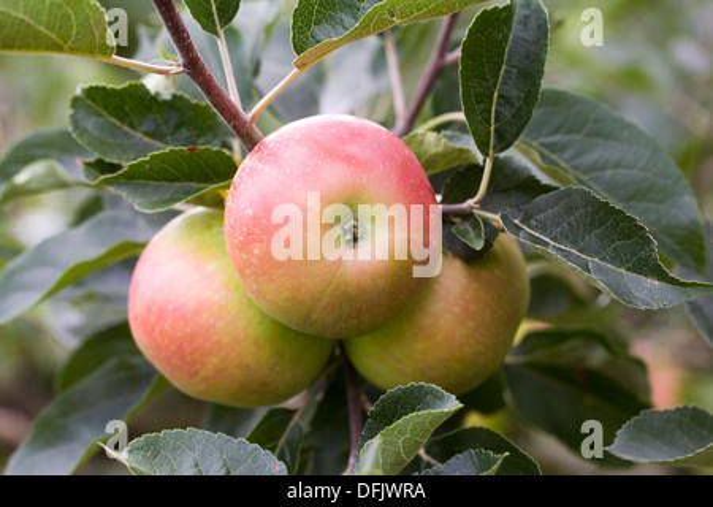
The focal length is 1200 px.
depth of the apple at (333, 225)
40 centimetres
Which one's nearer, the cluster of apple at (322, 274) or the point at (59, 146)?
The cluster of apple at (322, 274)
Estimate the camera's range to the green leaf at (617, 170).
50 centimetres
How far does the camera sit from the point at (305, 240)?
39 centimetres
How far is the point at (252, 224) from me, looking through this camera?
40 centimetres
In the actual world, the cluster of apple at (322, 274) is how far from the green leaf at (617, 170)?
16 centimetres
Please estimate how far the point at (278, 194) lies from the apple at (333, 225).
2 centimetres
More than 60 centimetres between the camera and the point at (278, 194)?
Nope
